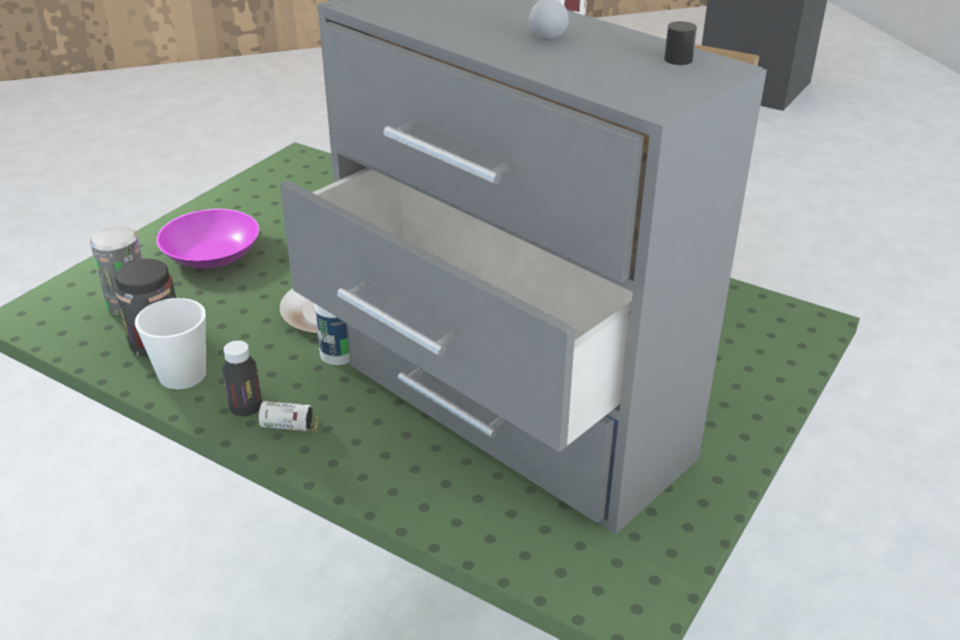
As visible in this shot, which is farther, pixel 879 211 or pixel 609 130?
pixel 879 211

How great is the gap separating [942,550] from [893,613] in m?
0.215

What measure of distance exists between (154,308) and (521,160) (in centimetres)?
62.6

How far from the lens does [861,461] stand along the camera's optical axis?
2.244m

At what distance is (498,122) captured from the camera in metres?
0.988

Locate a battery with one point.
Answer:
(285,416)

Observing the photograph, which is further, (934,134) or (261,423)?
(934,134)

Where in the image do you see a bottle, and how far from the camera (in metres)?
[241,380], 1.293 metres

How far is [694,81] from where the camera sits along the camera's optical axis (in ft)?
3.112

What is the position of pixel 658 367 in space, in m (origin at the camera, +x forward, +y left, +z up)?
(1.064, -0.187, -0.050)

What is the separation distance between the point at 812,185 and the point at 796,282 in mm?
601

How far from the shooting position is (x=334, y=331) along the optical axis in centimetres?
138.3

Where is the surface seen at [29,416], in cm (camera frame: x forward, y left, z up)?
(235.9, 104.5, -22.4)

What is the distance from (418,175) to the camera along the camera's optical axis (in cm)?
111.0

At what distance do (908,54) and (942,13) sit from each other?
20.5 centimetres

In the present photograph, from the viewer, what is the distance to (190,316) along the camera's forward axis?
1384 millimetres

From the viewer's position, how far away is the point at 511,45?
3.355 feet

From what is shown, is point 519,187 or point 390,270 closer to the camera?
point 519,187

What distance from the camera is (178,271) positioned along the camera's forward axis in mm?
1610
